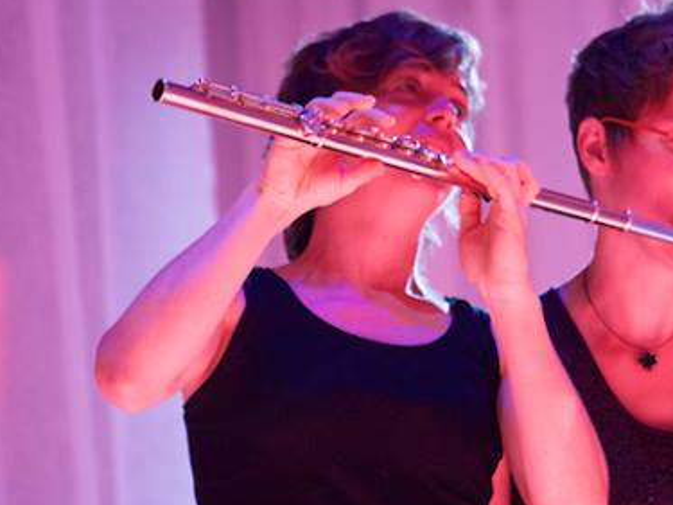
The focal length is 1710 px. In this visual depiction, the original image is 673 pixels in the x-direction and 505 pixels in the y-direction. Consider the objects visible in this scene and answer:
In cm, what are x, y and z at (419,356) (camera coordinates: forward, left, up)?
(178, -9, -11)

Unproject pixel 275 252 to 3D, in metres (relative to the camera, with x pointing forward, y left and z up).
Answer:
(3.75, 0.13, 0.00)

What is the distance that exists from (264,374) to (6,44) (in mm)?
741

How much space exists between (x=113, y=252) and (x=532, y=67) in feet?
3.94

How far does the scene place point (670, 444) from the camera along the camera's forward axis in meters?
1.78

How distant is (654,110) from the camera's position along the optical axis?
6.11 ft

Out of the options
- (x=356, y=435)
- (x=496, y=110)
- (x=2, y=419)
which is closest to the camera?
(x=356, y=435)

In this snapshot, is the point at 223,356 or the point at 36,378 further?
the point at 36,378

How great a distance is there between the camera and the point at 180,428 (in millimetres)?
2301

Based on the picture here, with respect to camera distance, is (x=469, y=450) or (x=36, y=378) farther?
(x=36, y=378)

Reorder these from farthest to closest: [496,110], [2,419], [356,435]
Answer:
[496,110] > [2,419] > [356,435]

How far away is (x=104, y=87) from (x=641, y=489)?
934 mm

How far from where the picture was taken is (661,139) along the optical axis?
6.08 feet

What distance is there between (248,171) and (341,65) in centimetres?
252

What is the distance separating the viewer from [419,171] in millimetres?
1731

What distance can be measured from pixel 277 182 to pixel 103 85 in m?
0.68

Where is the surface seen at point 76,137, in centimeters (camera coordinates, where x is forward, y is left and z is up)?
(226, 34, 15)

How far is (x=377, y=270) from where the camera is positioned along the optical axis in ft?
6.18

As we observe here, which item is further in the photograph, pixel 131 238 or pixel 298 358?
pixel 131 238

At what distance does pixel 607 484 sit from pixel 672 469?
7 centimetres

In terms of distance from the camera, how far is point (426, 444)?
1.70 meters

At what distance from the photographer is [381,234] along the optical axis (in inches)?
74.0

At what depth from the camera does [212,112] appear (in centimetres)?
161
